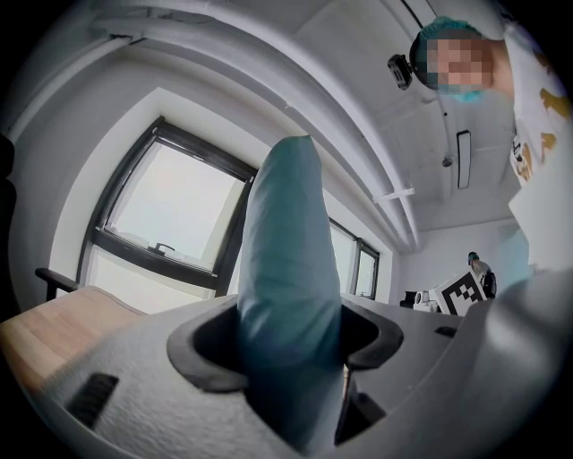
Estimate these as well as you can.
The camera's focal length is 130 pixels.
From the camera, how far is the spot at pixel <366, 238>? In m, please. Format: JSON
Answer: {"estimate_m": 1.839}
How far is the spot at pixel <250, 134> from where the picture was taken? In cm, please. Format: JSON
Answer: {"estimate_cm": 73.4}
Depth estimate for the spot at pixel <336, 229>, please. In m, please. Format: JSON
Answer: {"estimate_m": 1.677}
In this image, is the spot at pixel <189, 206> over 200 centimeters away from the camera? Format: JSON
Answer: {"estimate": false}
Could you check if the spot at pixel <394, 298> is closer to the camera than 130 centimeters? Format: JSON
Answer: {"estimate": false}
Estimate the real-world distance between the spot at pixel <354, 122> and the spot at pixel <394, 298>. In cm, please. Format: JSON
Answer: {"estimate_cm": 308.5}
